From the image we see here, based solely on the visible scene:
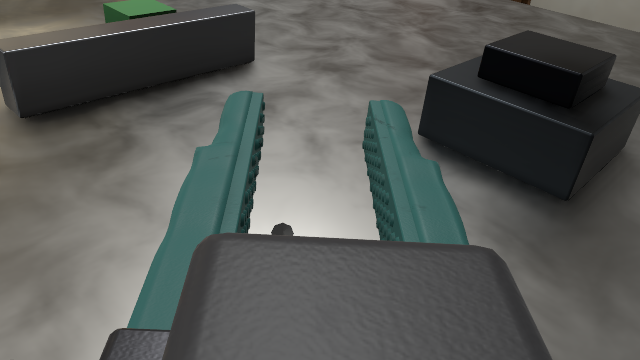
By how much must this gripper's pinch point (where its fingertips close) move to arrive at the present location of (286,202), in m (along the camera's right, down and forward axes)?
(-0.019, 0.033, 0.145)

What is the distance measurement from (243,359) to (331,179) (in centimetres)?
30.1

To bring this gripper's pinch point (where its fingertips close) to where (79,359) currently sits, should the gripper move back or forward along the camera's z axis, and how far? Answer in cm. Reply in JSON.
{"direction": "forward", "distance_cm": 4.1}

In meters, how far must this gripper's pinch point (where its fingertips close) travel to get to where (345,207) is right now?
0.15

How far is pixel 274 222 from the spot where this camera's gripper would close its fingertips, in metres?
0.14

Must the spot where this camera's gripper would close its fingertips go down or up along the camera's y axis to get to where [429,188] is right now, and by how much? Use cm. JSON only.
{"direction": "down", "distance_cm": 2.2}

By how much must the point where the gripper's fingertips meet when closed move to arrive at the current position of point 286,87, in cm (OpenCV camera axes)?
(-2.8, -6.4, 29.6)

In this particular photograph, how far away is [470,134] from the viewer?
0.37 m

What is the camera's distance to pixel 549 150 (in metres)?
0.33

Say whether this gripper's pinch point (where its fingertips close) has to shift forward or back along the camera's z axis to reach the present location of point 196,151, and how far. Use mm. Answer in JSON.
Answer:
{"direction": "back", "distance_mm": 41}

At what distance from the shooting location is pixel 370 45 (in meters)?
0.59

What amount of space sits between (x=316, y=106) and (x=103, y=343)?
26.9 centimetres

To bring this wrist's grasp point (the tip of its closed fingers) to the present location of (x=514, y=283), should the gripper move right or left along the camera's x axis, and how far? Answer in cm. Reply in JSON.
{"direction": "right", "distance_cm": 2.0}

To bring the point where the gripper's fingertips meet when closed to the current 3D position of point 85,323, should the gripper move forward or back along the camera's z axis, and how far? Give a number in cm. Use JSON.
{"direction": "forward", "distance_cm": 5.6}

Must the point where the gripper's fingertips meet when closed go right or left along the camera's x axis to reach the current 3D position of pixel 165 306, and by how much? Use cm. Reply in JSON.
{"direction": "left", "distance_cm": 2.3}

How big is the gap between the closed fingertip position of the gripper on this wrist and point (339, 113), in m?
0.26

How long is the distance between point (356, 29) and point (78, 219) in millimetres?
447

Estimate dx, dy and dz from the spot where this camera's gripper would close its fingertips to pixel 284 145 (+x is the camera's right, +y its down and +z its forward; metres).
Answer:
(-0.024, -0.005, 0.205)

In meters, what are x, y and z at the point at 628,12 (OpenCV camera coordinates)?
(2.272, -1.234, 3.799)

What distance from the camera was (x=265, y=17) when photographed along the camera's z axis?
0.65 meters
